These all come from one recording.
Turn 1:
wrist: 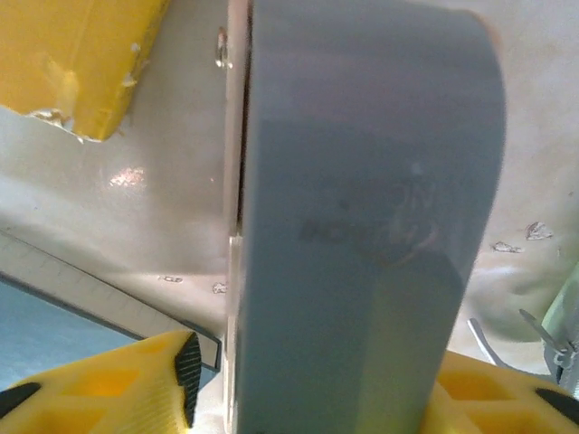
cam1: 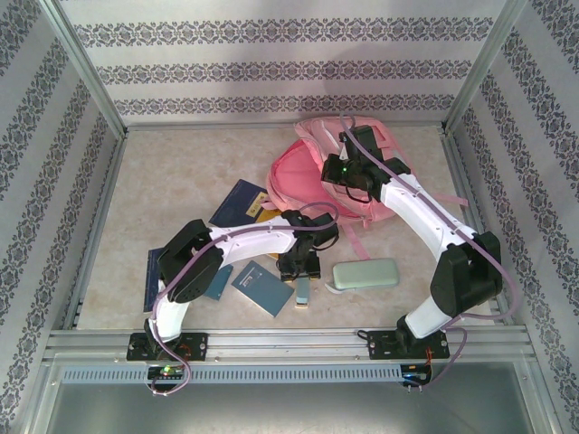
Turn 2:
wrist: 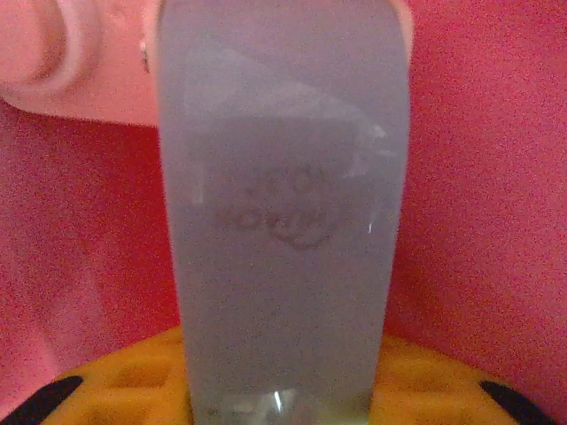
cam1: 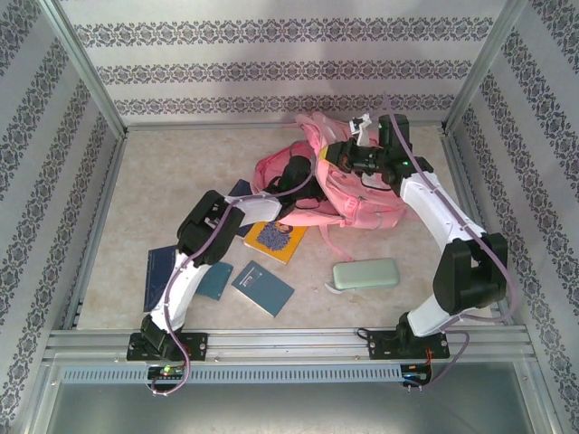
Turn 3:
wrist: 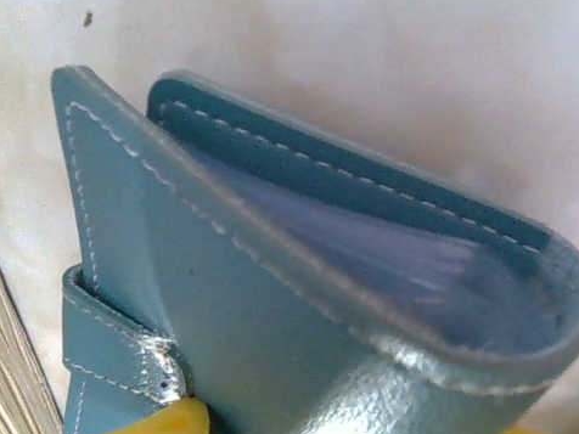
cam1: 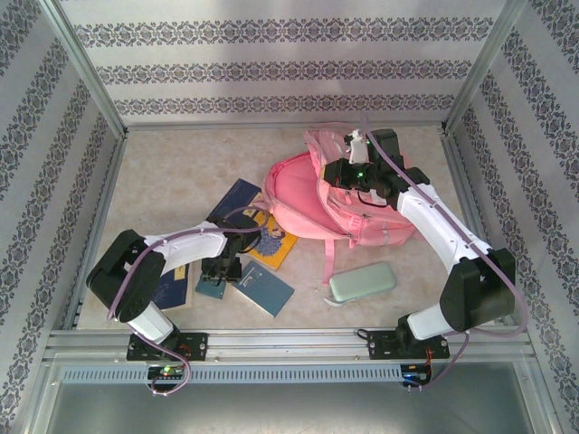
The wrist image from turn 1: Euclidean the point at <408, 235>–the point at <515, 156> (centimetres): 7
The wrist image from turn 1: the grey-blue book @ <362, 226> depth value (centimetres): 5
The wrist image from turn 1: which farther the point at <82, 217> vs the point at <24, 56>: point at <82, 217>
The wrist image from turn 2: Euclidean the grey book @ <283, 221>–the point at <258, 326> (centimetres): 2
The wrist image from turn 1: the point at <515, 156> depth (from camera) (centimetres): 9
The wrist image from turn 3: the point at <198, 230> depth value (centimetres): 6
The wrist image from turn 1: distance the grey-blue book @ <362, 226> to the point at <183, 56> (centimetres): 6
